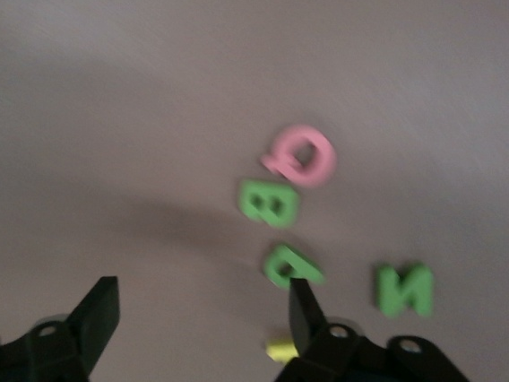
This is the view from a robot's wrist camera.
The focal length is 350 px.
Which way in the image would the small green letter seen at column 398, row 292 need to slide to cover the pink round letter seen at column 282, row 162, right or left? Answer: Left
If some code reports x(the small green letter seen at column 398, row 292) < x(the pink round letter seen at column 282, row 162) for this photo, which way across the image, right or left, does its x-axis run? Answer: Left
